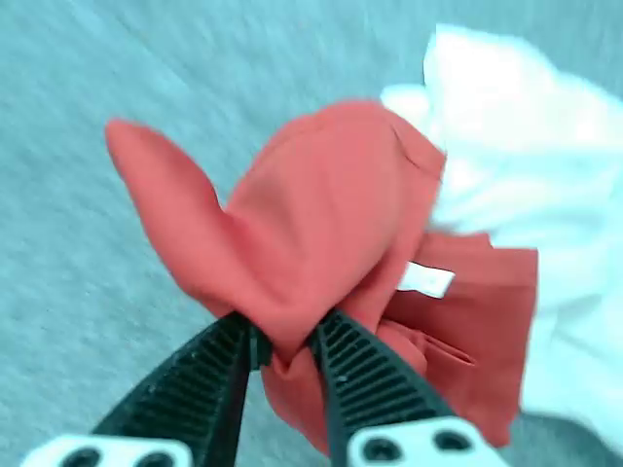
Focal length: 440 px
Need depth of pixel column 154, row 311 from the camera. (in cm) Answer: 25.9 centimetres
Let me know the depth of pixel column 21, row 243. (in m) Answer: 0.268 metres
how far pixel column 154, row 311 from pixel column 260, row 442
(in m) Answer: 0.097 metres
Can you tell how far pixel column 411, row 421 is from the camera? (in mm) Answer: 80 millimetres
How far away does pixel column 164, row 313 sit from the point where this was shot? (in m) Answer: 0.259 metres
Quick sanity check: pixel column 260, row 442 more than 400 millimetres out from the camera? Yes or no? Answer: No
